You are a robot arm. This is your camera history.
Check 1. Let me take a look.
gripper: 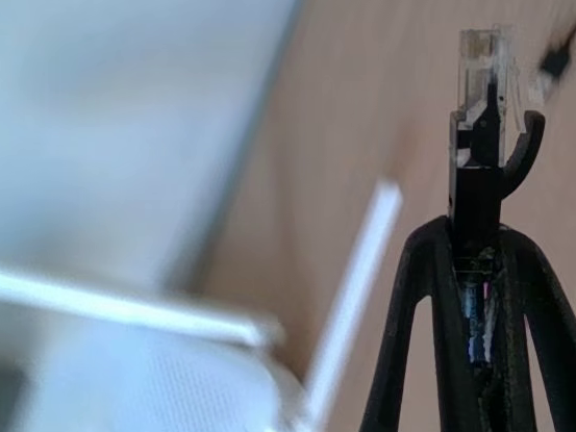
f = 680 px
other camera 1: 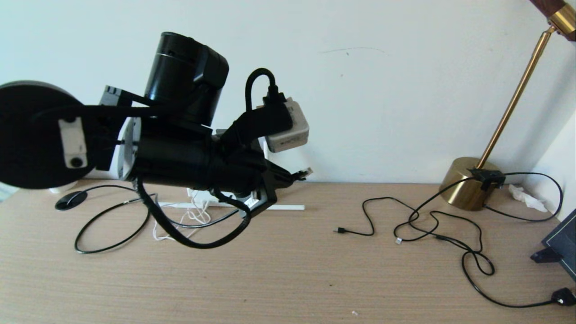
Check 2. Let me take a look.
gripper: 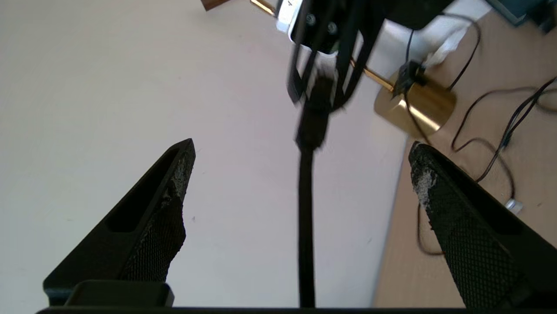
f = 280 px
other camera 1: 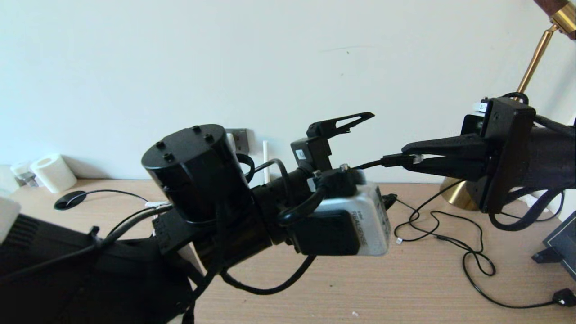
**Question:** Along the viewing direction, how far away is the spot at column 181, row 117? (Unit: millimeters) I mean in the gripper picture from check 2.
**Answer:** The depth is 465 millimeters.

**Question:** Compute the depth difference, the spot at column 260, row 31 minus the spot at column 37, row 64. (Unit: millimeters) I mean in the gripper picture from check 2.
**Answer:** The spot at column 260, row 31 sits 162 millimeters further back.

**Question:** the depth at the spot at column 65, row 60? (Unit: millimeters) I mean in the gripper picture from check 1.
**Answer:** 376 millimeters from the camera.

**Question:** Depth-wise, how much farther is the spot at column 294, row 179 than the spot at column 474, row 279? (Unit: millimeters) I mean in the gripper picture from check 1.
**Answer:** Around 364 millimeters deeper.

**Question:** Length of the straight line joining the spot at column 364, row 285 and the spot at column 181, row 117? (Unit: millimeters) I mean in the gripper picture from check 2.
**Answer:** Around 417 millimeters, point to point.

